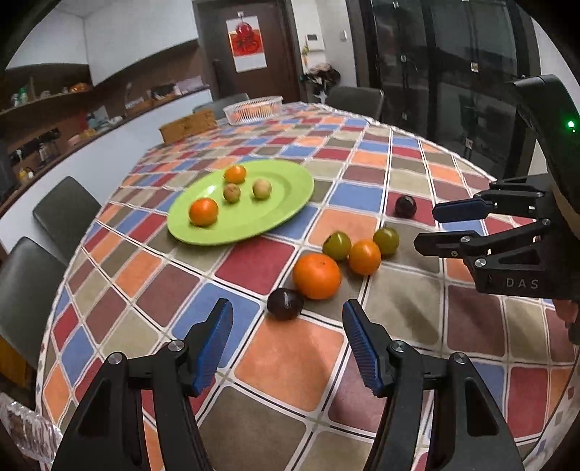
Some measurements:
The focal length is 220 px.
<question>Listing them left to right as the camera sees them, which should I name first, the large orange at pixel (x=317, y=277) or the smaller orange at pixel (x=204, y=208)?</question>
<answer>the smaller orange</answer>
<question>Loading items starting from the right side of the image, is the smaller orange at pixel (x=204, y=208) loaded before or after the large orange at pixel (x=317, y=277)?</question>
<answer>after</answer>
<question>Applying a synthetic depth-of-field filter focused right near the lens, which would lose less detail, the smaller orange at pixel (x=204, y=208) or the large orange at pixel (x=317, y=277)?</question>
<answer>the large orange</answer>
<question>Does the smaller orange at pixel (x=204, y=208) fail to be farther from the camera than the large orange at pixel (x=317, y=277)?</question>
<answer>no</answer>
